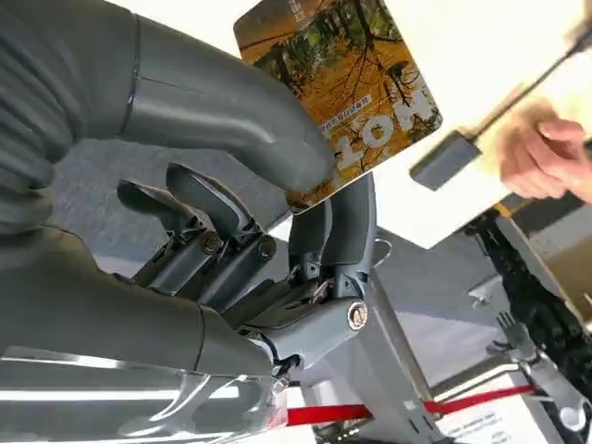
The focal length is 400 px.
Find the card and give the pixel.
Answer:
[341, 87]

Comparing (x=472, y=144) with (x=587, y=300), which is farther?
(x=587, y=300)

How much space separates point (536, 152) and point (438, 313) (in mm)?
2952

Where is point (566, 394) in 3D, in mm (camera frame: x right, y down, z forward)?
(1023, 654, 1414)

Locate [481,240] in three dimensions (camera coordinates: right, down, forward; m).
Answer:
(1.008, 0.098, 2.092)

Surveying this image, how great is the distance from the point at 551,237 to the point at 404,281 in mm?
1053

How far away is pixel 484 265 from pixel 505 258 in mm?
747

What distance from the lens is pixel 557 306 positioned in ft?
5.793

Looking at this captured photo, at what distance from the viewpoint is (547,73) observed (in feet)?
1.169

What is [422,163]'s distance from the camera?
0.416 meters

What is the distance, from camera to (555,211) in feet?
8.197

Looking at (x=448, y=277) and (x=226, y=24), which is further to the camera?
(x=448, y=277)

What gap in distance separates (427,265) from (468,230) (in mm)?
337

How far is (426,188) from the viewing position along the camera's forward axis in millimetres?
440

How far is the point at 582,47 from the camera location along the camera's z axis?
0.336 metres

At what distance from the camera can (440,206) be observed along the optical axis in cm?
51.3

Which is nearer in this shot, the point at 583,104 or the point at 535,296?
the point at 583,104

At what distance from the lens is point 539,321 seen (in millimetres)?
1713
